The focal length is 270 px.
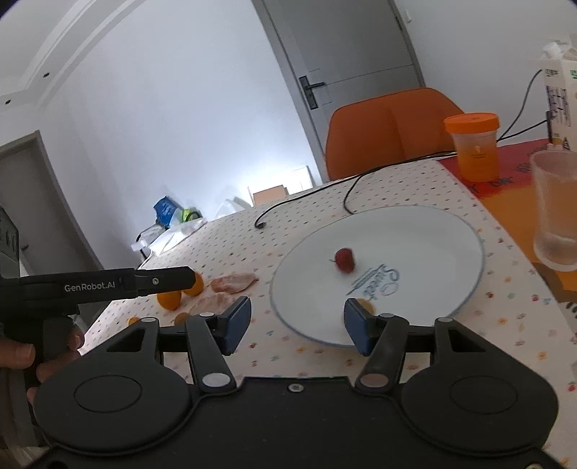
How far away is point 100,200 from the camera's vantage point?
6.869 feet

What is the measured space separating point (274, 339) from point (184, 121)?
6.314 feet

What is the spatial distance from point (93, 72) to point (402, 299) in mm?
2706

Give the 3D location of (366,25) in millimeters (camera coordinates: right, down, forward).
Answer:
(454, -1369, 1284)

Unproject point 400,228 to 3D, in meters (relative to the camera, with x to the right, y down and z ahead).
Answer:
(0.122, -0.012, 0.300)

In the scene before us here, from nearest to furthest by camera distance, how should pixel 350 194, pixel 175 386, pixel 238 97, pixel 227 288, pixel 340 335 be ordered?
pixel 175 386
pixel 340 335
pixel 227 288
pixel 350 194
pixel 238 97

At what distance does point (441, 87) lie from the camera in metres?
1.20

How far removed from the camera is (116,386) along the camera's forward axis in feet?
0.15

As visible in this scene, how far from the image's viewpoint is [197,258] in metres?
0.51

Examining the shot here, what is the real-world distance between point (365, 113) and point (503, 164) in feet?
1.53

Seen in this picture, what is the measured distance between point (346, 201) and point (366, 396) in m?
0.45

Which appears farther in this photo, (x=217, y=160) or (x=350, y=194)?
(x=217, y=160)

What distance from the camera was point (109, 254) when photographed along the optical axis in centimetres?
241.3

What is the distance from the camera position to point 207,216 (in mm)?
2084

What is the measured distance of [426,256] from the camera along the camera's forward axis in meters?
0.26

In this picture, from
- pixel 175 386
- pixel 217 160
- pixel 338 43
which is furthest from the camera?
pixel 217 160

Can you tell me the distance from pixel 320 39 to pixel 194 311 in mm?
1749

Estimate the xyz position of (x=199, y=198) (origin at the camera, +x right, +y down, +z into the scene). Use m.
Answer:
(-0.763, -0.317, 2.017)

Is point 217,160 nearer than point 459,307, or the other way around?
point 459,307

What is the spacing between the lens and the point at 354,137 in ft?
2.43

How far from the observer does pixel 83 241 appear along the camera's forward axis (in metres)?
2.16

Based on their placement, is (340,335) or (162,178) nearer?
(340,335)

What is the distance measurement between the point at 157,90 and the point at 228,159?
813 mm
